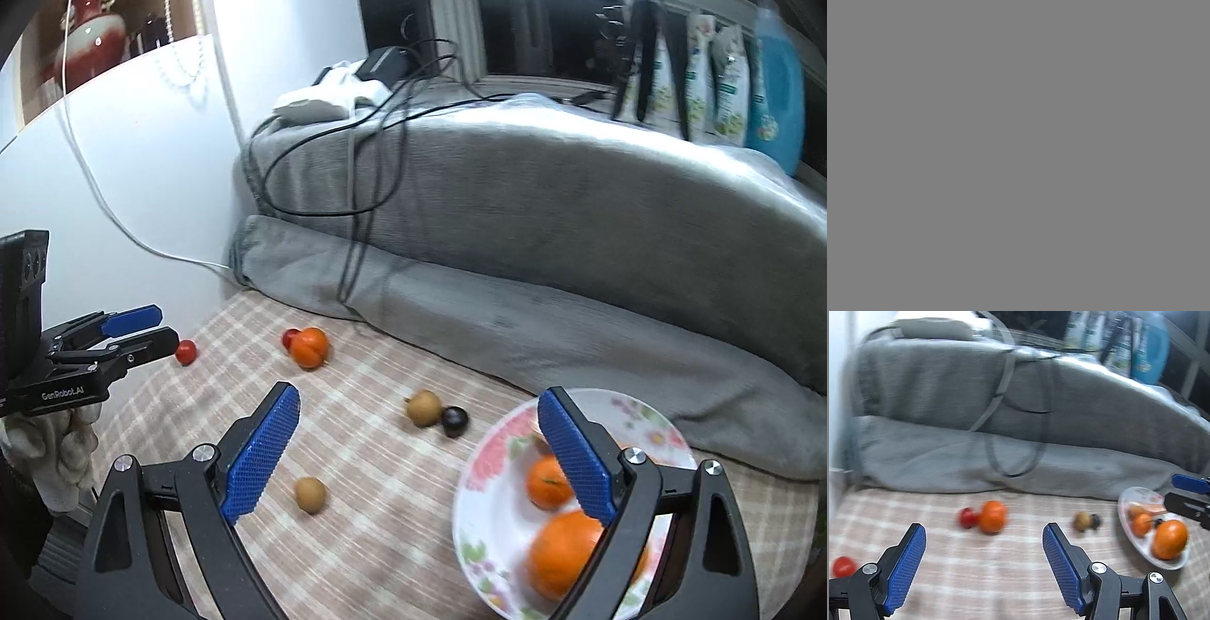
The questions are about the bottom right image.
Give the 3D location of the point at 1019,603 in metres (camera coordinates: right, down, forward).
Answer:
(0.006, 0.151, 0.197)

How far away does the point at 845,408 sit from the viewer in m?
0.231

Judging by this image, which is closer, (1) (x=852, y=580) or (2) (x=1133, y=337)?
(1) (x=852, y=580)

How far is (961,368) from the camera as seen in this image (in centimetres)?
25.9

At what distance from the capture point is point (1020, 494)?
1.077 ft

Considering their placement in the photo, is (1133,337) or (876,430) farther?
(1133,337)

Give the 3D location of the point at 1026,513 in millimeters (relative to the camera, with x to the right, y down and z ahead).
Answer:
(12, 70, 304)

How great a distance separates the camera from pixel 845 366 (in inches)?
8.03

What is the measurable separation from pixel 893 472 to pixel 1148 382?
79.3 centimetres

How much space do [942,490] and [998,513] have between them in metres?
0.094

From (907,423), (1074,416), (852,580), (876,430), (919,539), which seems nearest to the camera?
(852,580)

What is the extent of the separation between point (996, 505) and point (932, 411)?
17.0 cm

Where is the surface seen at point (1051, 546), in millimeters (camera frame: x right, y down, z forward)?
(18, 42, 104)

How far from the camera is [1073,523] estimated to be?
30.9cm

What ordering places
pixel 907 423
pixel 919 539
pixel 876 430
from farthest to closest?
pixel 907 423, pixel 876 430, pixel 919 539

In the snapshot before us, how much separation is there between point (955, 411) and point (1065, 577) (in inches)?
10.91

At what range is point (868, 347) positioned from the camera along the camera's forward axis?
21.0 cm

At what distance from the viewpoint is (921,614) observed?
157 millimetres

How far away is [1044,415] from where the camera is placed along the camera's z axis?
31.8 centimetres

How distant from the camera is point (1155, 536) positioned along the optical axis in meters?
0.279

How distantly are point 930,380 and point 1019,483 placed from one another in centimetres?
19.9

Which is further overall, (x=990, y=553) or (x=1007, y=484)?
(x=1007, y=484)

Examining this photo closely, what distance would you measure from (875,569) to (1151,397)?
0.426 metres
